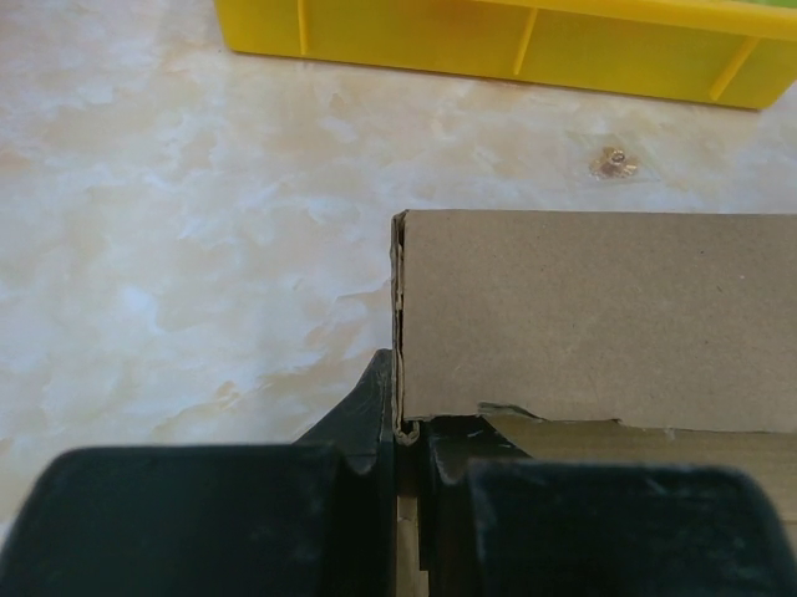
Would the part of the cardboard located at (640, 320) be in the half of this photo touching the neighbouring image if the neighbour went on the right? Answer in JSON.
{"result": "yes"}
To look directly at the cardboard located at (640, 320), should a person facing the camera head-on turn left or right? Answer in JSON.
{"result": "left"}
